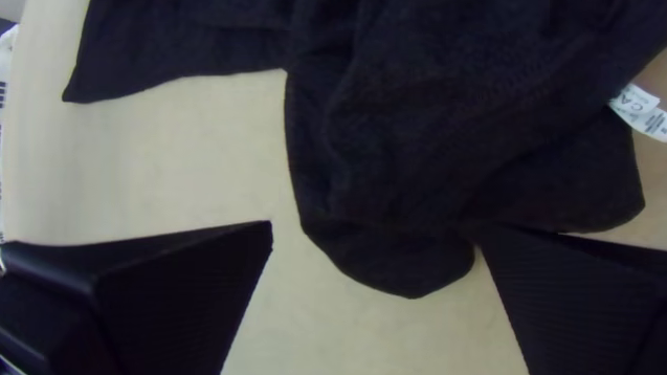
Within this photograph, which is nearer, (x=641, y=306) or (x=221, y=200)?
(x=641, y=306)

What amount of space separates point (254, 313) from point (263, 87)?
0.138 m

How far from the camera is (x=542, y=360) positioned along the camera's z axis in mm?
71

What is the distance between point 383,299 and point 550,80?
0.133m

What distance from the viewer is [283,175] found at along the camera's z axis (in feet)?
0.652

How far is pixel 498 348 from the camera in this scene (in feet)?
0.513

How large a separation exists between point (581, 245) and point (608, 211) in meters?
0.065

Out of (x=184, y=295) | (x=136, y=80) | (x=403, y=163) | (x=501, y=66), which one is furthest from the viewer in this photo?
(x=136, y=80)

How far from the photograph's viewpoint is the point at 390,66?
3.97 inches

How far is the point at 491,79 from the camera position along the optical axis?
0.093 meters

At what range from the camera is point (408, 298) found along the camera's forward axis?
159 mm

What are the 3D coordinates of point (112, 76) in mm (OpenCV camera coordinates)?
(-203, -90, 269)

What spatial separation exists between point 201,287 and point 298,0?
0.378 feet

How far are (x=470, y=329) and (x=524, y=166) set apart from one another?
0.095m

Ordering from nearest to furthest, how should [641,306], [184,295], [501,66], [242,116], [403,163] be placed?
[641,306]
[184,295]
[501,66]
[403,163]
[242,116]

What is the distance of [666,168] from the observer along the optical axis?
0.381 ft

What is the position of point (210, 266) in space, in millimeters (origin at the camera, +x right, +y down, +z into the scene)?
(-28, 18, 78)

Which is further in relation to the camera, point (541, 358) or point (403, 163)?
point (403, 163)

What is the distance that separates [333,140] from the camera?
0.118m

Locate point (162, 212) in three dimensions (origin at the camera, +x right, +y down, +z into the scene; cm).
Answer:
(-12.7, 2.1, 24.6)

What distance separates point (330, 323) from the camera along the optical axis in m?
0.194

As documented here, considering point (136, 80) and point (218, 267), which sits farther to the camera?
point (136, 80)

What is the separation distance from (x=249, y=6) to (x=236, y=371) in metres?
0.240
